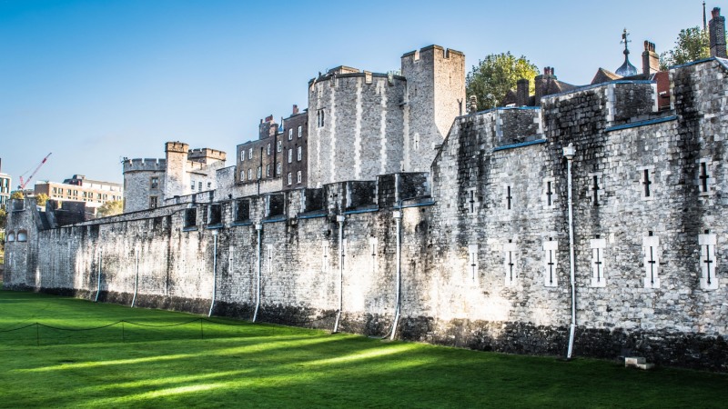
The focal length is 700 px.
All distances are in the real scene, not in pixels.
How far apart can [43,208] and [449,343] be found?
1949 inches

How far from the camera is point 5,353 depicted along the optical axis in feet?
58.7

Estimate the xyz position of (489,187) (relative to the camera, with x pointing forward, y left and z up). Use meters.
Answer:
(18.89, -3.38, 0.45)

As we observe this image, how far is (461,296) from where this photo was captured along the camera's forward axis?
19.4 m

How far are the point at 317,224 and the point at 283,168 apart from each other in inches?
1559

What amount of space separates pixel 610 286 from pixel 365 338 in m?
8.36

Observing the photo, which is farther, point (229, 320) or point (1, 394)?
point (229, 320)

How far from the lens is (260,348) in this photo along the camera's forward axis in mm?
19359

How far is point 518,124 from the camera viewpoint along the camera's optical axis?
18984mm

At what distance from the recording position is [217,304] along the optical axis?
99.3ft

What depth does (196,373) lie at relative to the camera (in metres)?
15.1

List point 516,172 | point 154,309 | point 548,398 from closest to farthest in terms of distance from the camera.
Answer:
point 548,398, point 516,172, point 154,309

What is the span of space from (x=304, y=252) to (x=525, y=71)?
3417 centimetres

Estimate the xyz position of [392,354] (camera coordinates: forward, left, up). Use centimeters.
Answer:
(1795, -73, -386)

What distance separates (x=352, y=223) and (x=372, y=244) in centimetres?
130

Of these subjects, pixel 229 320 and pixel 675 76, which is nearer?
pixel 675 76

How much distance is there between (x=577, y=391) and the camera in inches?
502

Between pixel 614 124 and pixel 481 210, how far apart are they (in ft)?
14.6

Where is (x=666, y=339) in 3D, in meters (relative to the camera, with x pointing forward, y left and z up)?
(14.52, -6.28, -2.80)

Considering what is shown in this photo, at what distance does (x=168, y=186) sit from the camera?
238ft

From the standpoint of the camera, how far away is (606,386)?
1298cm

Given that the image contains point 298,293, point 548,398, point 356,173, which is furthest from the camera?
point 356,173

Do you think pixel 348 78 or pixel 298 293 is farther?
pixel 348 78
